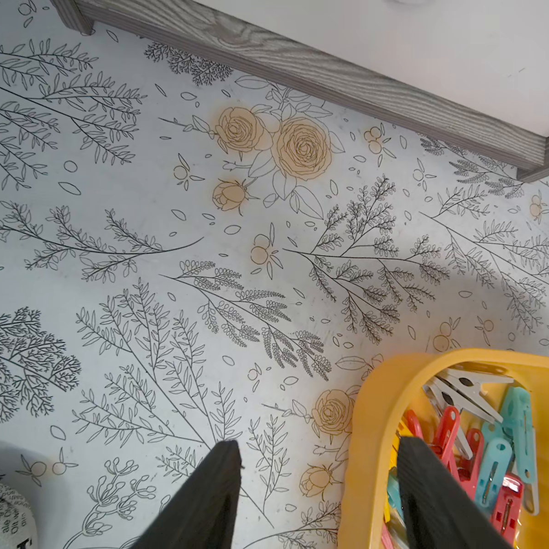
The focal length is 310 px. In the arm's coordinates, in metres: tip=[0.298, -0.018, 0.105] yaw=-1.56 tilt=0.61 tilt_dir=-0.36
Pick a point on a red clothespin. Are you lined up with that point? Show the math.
Red clothespin: pixel (508, 504)
Spot straight below the gripper: (275, 380)
Offset right in the image ≈ 0.147 m
Offset up in the image ≈ -0.077 m
Image right, in the arm's axes = (cos(yaw), sin(yaw)) = (cos(-1.56), sin(-1.56)) = (0.011, -1.000)
Image up, in the arm's axes = (-sin(yaw), cos(yaw)) = (1.000, 0.011)
Move = offset right × image right + offset up × image up = 0.147 × (0.011, -1.000) + (-0.077) × (1.000, 0.011) = (-0.075, -0.148) m
Goal = tip + move = (0.298, -0.018) + (-0.075, -0.148) = (0.223, -0.166) m
Distance to move = √((-0.075)² + (-0.148)²) = 0.166 m
Lined up (within 0.02 m)? 0.166 ≥ 0.02, so no
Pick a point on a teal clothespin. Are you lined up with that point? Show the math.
Teal clothespin: pixel (497, 456)
Spot straight below the gripper: (275, 380)
Offset right in the image ≈ 0.140 m
Offset up in the image ≈ -0.049 m
Image right, in the arm's axes = (cos(yaw), sin(yaw)) = (cos(-1.56), sin(-1.56)) = (0.011, -1.000)
Image up, in the arm's axes = (-sin(yaw), cos(yaw)) = (1.000, 0.011)
Move = offset right × image right + offset up × image up = 0.140 × (0.011, -1.000) + (-0.049) × (1.000, 0.011) = (-0.047, -0.141) m
Goal = tip + move = (0.298, -0.018) + (-0.047, -0.141) = (0.251, -0.159) m
Distance to move = √((-0.047)² + (-0.141)²) = 0.149 m
Lined up (within 0.02 m)? 0.149 ≥ 0.02, so no
